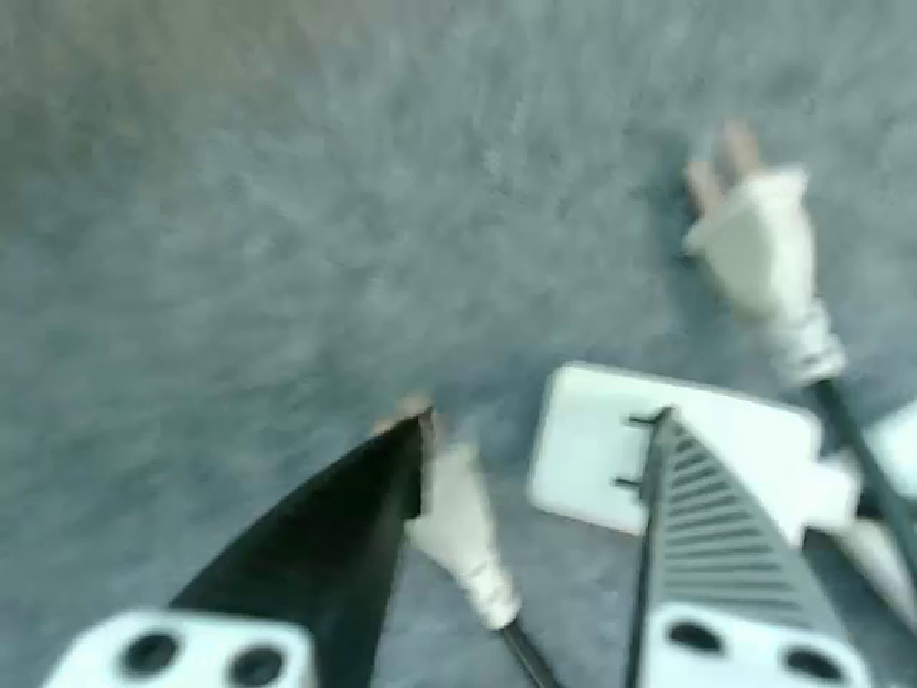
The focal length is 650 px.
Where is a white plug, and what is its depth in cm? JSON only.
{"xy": [752, 235], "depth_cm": 13.8}
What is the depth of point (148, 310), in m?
0.184
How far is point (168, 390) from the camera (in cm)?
18.2
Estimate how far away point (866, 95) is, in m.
0.144
